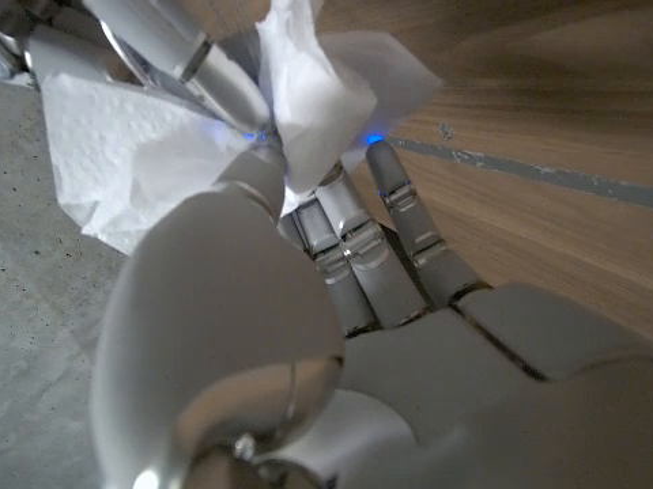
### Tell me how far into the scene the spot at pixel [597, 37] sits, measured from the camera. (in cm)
The camera is 15.4 cm from the spot at pixel [597, 37].

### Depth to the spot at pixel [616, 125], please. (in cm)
About 17.5 cm from the camera.

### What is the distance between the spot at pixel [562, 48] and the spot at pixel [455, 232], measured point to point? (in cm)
About 25.5 cm.

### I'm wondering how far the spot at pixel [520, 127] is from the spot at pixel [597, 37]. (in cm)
Best guess: 6.9 cm.

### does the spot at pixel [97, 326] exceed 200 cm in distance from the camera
no

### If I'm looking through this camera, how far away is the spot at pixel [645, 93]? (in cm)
Estimated at 15.6 cm.

